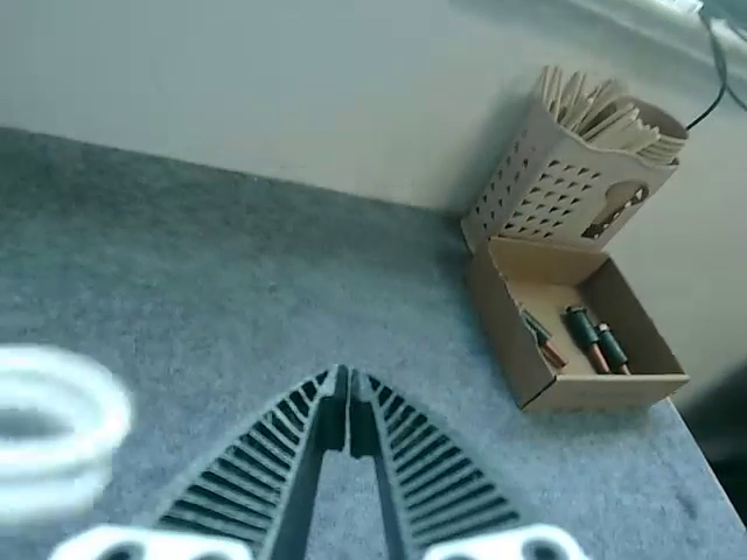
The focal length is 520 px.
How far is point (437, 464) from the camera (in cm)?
9.8
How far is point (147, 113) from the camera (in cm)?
49.4
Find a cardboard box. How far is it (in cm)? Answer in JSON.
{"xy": [540, 277], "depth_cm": 64.5}
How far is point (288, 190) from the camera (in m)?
0.568
